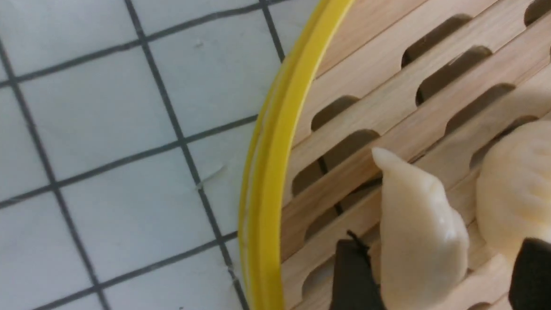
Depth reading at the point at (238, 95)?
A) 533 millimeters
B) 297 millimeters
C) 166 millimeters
C
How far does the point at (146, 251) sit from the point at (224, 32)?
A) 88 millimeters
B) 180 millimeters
A
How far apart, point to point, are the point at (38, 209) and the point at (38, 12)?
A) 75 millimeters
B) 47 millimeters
A
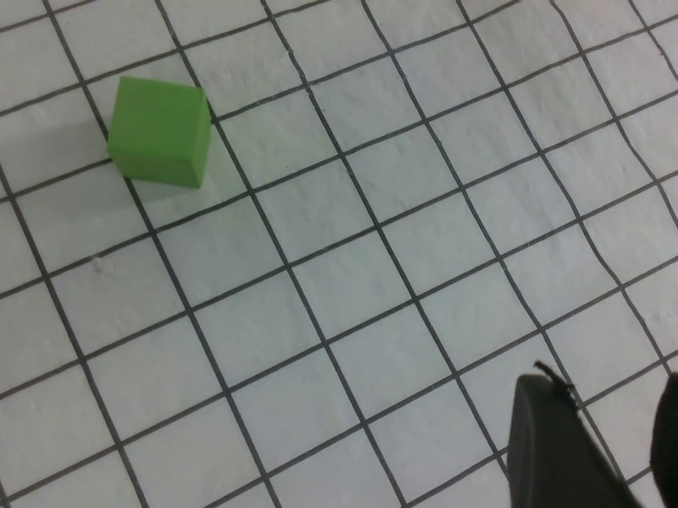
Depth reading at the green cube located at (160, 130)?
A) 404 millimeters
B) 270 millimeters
B
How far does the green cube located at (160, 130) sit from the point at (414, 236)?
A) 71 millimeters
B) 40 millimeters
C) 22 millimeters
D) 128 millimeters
D
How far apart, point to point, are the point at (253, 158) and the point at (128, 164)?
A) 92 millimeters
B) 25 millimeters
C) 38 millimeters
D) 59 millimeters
D
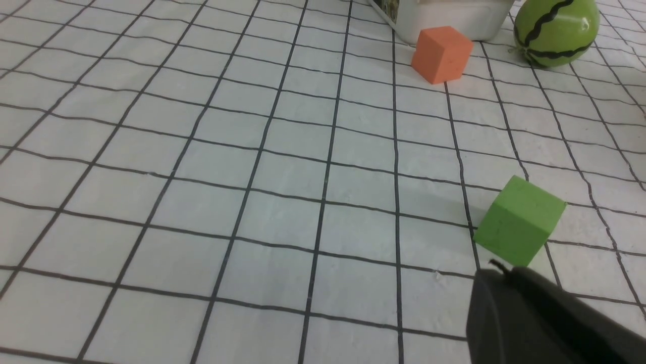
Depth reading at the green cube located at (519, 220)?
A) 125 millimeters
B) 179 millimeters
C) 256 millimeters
C
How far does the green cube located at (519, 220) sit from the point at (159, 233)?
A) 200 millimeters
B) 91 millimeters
A
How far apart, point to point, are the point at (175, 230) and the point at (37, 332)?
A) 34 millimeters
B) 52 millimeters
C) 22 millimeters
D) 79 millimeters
D
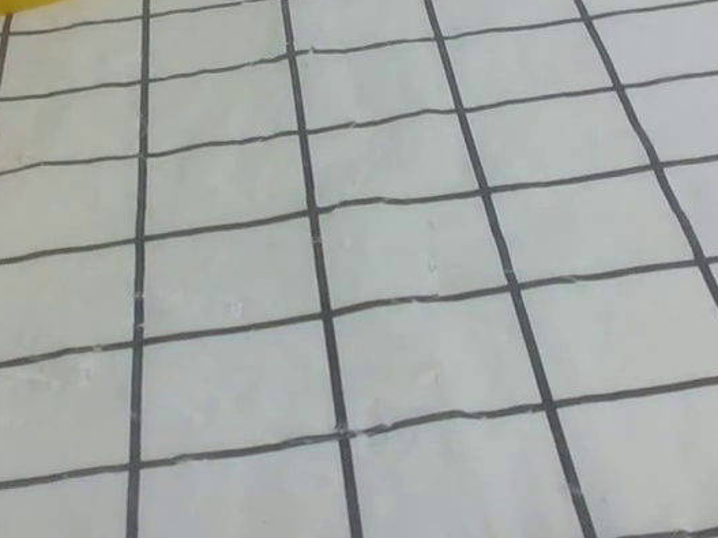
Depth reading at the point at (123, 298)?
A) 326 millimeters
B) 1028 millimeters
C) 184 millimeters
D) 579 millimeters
A
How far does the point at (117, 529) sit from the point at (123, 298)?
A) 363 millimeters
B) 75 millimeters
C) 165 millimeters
B
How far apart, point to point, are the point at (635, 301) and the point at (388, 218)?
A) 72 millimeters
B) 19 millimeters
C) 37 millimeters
A
